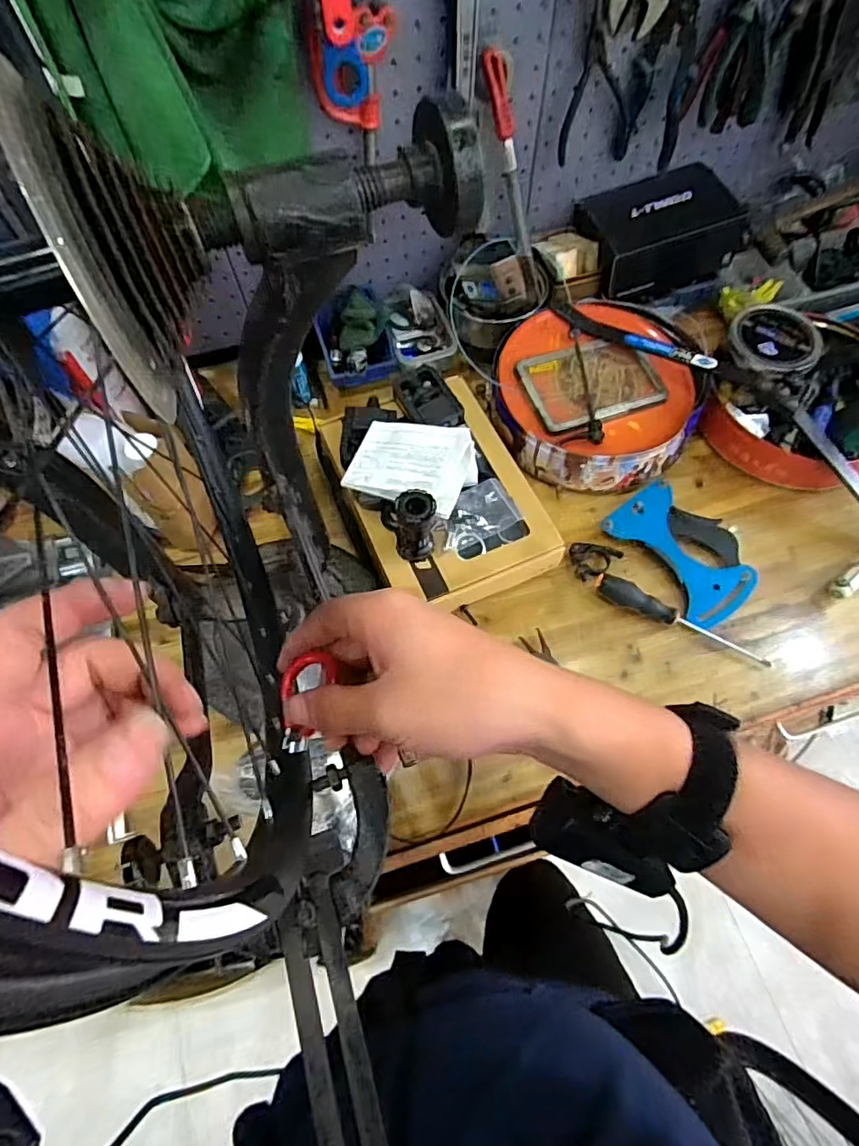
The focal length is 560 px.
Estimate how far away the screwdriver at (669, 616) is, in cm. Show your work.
Edges: (591, 578), (769, 667)
Actual span across the line of sight ~ 24.9 cm
Apparent span = sqrt((769 - 591)**2 + (667 - 578)**2) = 199 px
Depth = focal length * actual span / apparent span = 560 * 24.9 / 199 = 70.1 cm
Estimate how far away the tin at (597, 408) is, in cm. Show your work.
Edges: (492, 397), (700, 397)
Actual span across the line of sight ~ 30.1 cm
Apparent span = 700 - 492 = 208 px
Depth = focal length * actual span / apparent span = 560 * 30.1 / 208 = 81.0 cm
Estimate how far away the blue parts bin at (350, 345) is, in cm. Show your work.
Edges: (340, 290), (369, 385)
Actual span across the line of sight ~ 15.4 cm
Apparent span = sqrt((369 - 340)**2 + (385 - 290)**2) = 99 px
Depth = focal length * actual span / apparent span = 560 * 15.4 / 99 = 87.1 cm
